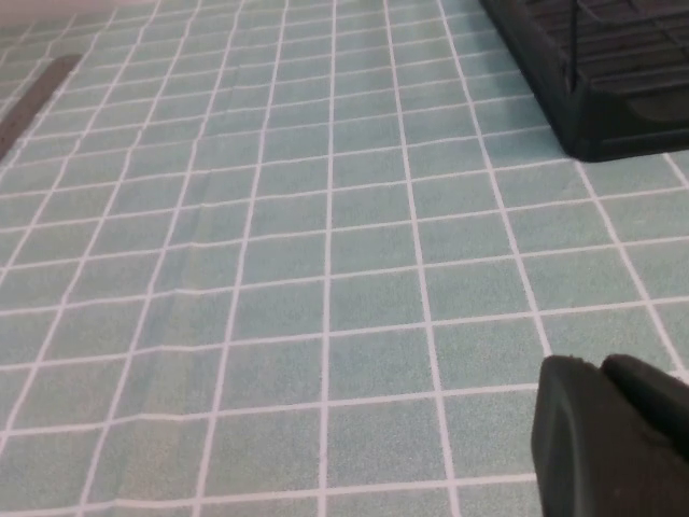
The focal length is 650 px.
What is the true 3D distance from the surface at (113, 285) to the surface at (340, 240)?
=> It comes to 15.1 cm.
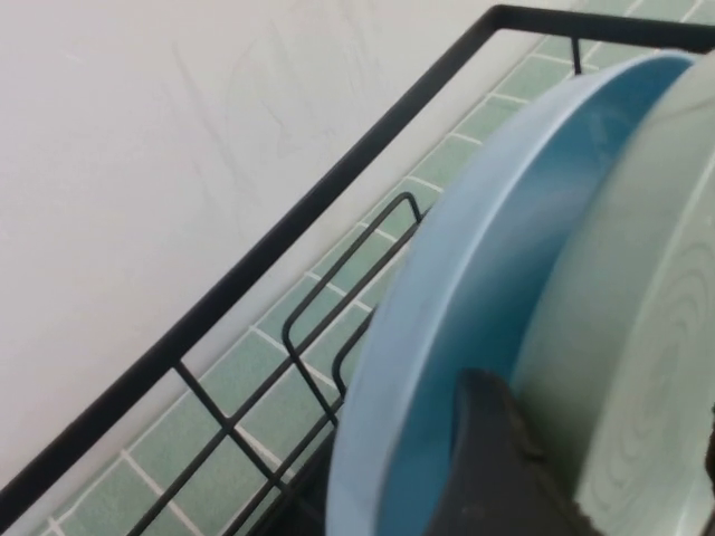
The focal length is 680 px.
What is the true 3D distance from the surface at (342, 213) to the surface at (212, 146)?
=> It comes to 13.4 cm.
